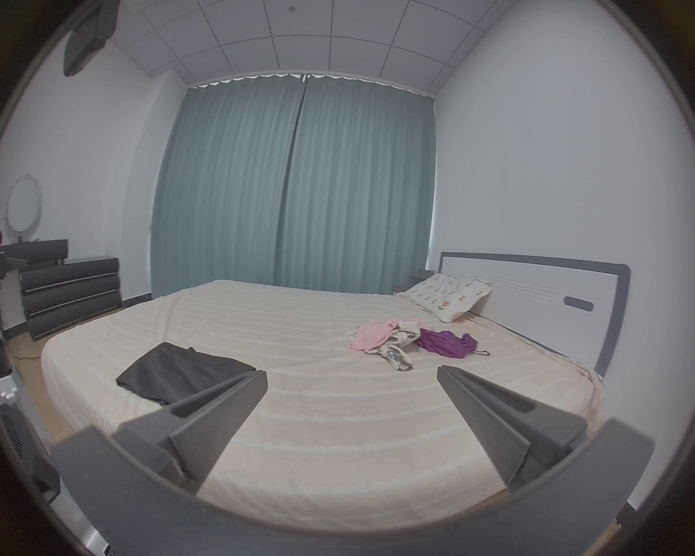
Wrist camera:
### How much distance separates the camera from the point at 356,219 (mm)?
1856 millimetres

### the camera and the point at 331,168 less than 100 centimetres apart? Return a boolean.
False

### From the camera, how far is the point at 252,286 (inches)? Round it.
57 inches

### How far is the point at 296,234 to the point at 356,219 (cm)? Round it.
63 centimetres

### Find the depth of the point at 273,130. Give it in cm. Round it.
162 centimetres

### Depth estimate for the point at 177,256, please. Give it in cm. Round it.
171 centimetres

